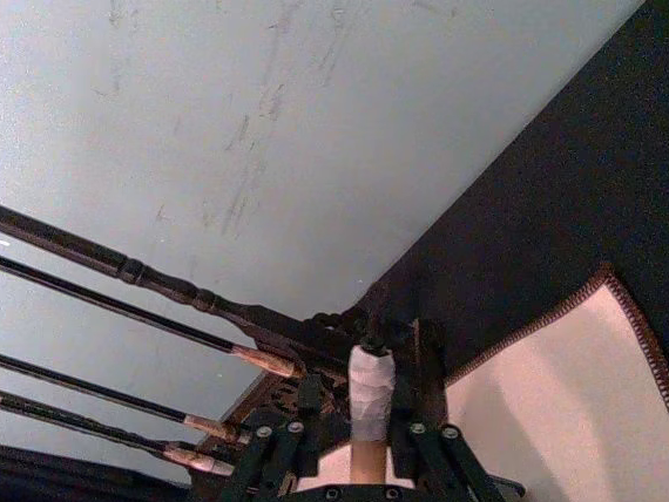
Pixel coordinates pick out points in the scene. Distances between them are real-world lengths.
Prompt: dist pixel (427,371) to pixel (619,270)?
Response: 13.3cm

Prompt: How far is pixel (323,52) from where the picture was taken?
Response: 31.5cm

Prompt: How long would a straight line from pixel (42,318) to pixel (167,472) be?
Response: 56.1cm

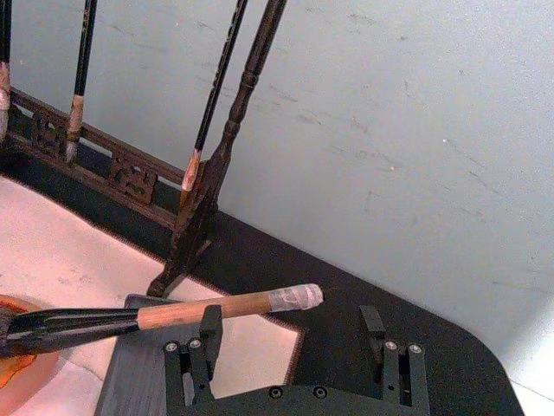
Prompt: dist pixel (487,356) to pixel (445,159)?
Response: 23.7cm

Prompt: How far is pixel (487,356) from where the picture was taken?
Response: 39.6cm

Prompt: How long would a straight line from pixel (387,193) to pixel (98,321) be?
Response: 34.7cm

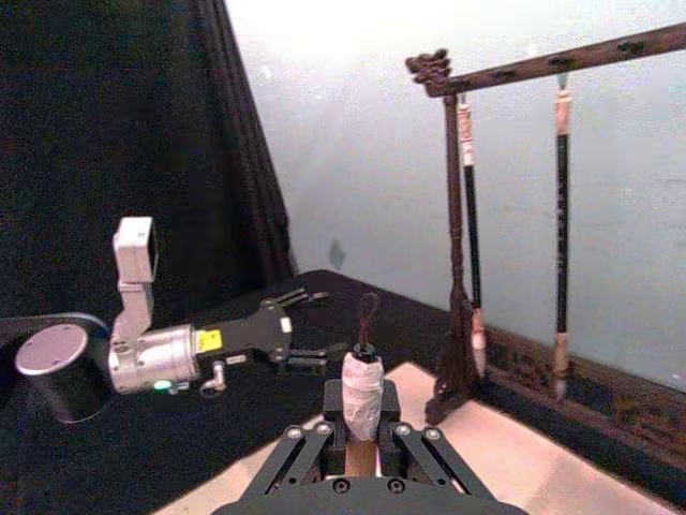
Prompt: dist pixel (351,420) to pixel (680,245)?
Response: 42.3cm

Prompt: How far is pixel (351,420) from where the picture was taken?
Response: 14.0cm

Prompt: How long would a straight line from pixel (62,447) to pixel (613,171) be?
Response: 73.2cm

